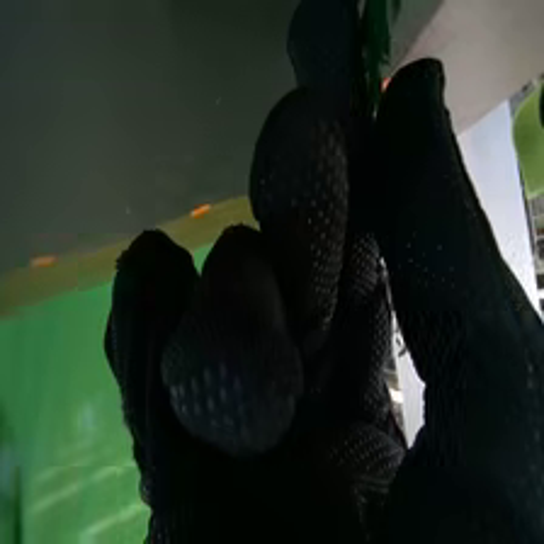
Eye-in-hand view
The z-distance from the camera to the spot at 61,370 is 43.3 in.
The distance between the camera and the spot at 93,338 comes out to 44.7 in.
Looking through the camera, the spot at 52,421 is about 42.5 in away.
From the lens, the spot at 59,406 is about 42.9 in away.
